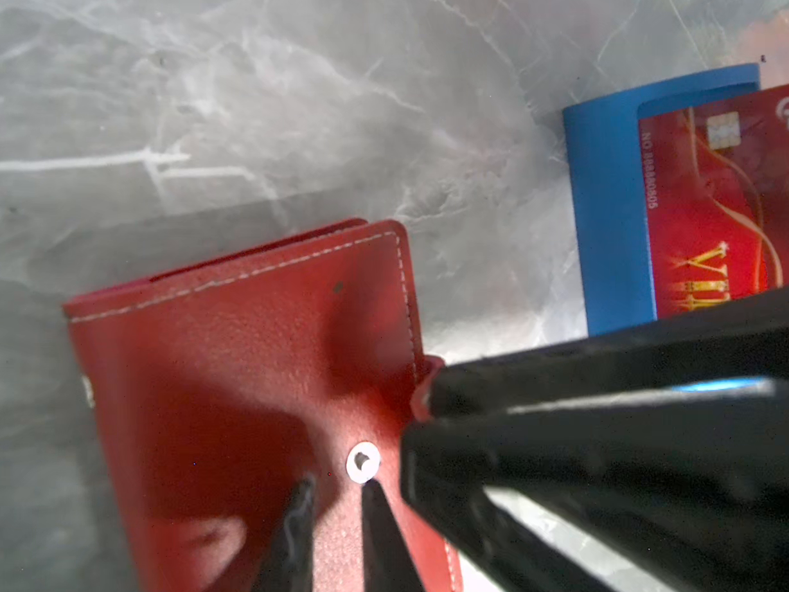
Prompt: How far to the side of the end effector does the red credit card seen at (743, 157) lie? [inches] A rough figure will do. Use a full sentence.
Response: Laterally, the red credit card seen at (743, 157) lies away from the gripper tips by 5 in right.

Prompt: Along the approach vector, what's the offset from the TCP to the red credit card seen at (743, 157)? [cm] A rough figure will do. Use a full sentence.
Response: The forward distance from the fingertips along the gripper's pointing direction to the red credit card seen at (743, 157) is 9 cm.

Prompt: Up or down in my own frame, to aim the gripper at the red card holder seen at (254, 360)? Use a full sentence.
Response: For pointing at the red card holder seen at (254, 360), the required vertical shift in the gripper's frame is up.

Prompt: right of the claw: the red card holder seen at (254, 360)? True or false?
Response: False.

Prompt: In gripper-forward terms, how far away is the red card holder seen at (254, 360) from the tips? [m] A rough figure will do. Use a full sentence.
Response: Along the tool axis, the red card holder seen at (254, 360) sits beyond the tool tip by 0.01 m.

